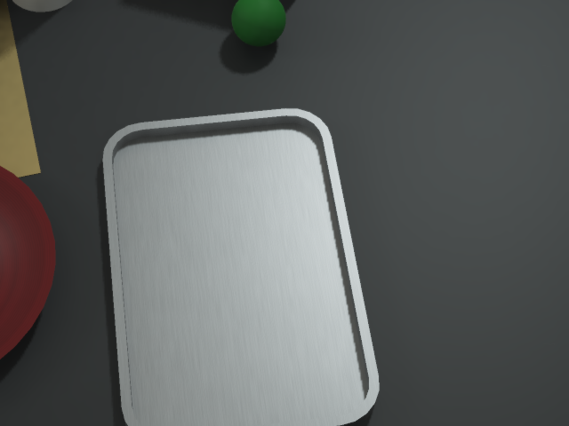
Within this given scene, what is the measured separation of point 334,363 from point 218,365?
3.09 inches

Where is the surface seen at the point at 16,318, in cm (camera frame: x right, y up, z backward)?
(-18.0, -7.1, -81.3)

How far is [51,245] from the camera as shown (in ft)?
2.754

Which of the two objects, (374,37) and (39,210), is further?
(374,37)

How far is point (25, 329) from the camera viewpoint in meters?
0.805

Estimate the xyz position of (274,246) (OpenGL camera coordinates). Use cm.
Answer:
(-0.7, -2.4, -86.2)

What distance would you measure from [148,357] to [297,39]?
0.299m

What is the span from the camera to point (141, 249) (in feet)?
2.814

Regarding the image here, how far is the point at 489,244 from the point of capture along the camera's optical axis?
2.859 feet

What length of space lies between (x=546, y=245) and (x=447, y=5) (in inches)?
9.18

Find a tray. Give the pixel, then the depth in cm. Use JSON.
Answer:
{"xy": [236, 274], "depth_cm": 84.9}

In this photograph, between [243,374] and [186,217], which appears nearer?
[243,374]

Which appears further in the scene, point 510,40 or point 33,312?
point 510,40

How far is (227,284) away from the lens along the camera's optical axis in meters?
0.845

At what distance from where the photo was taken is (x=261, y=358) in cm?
81.6

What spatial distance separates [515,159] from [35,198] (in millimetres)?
356

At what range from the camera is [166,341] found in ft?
2.692

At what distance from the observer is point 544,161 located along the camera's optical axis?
2.990 feet
